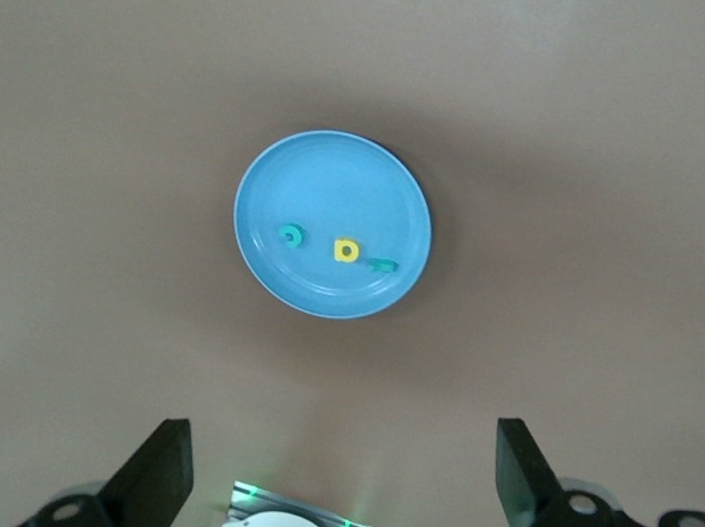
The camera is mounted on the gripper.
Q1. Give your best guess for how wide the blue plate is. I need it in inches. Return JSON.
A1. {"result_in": 7.8}

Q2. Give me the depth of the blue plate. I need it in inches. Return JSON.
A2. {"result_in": 20.4}

